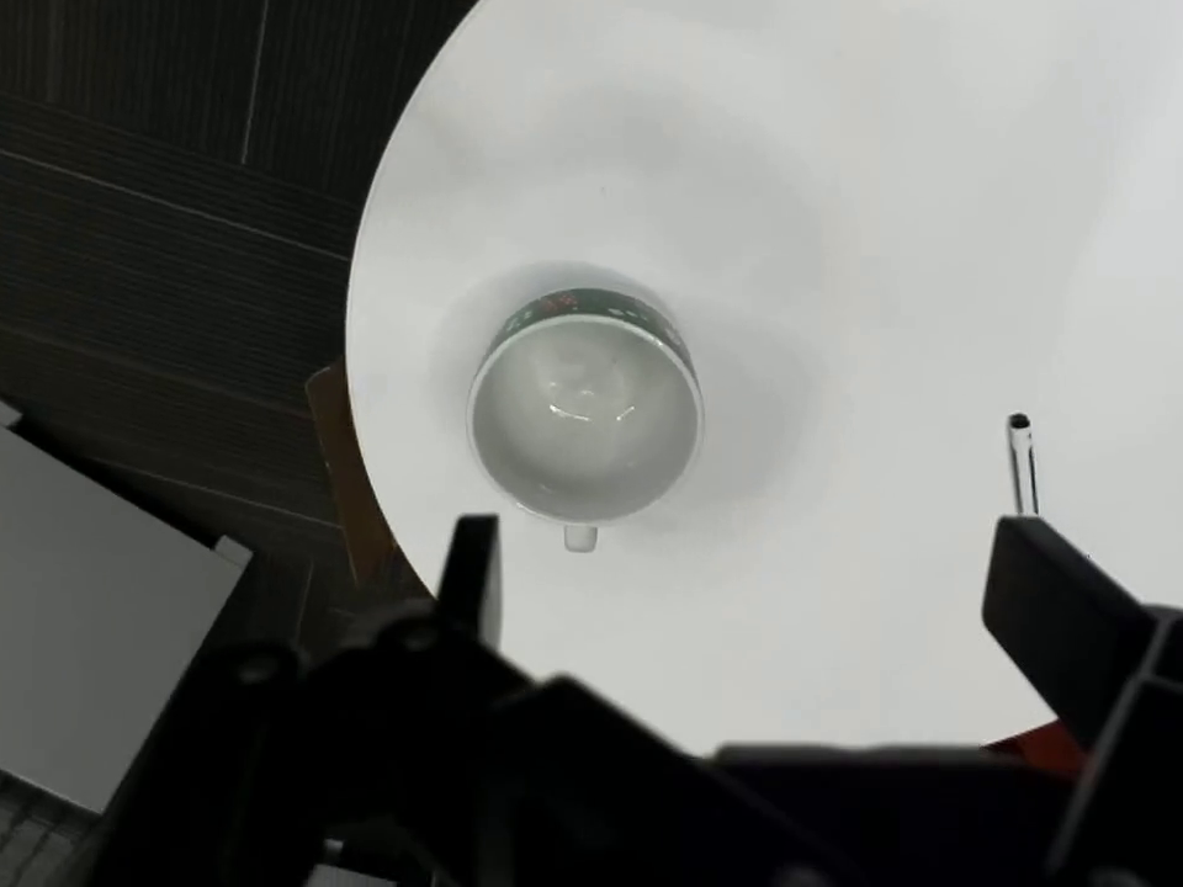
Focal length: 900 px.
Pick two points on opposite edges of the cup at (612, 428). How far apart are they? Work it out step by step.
Physical size ≈ 12.2 cm
Edge pixels: (499, 330), (675, 484)
Apparent size = sqrt((675 - 499)^2 + (484 - 330)^2) = 234 px
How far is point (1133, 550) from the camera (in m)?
0.576
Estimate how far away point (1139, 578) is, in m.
0.586
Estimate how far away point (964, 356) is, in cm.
51.8
